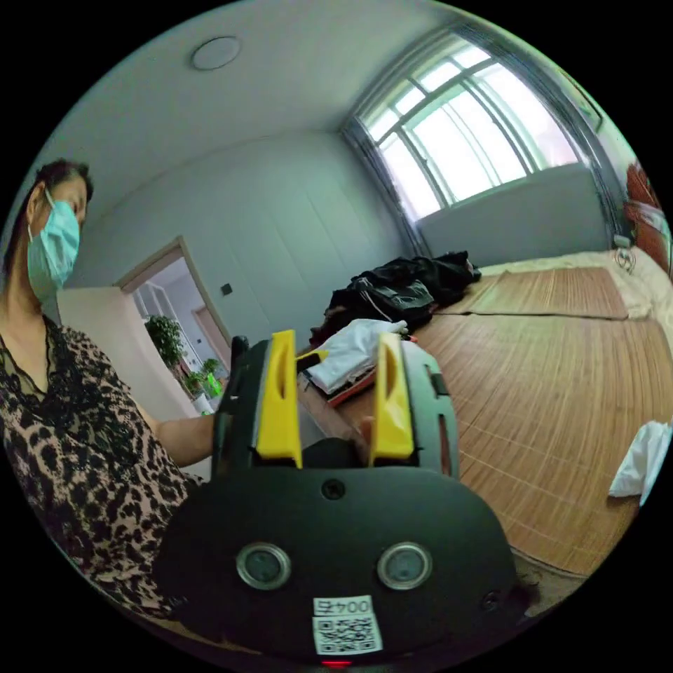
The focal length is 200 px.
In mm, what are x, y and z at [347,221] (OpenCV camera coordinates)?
(117, -1504, 2206)

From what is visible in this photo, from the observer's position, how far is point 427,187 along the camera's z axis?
6.195 ft

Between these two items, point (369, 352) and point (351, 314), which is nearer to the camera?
point (369, 352)

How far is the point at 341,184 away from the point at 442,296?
2.232 m

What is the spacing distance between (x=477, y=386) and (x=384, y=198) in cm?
290.2

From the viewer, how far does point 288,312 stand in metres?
2.024

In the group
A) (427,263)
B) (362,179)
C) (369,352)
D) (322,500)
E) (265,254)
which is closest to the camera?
(322,500)

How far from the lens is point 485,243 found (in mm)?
1588

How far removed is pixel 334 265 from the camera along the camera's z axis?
2178 mm

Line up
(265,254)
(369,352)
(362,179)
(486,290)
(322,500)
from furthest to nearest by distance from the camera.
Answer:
(362,179), (265,254), (486,290), (369,352), (322,500)

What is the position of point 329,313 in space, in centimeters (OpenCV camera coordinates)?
(-6.1, -19.0, 132.7)

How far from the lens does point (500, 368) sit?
1.411 feet

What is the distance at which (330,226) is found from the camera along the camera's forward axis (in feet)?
7.003

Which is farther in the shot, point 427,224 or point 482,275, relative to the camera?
point 427,224

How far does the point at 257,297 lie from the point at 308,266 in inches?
25.39

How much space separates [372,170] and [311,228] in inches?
55.89

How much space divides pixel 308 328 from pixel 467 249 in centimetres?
203.7

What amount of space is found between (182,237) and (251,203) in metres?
0.853

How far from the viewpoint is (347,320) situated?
47.90 inches

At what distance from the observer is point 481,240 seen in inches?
63.21

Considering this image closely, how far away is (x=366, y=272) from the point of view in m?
1.341

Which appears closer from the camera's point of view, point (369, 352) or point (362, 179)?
point (369, 352)

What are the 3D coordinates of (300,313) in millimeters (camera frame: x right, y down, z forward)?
(-405, -293, 2072)
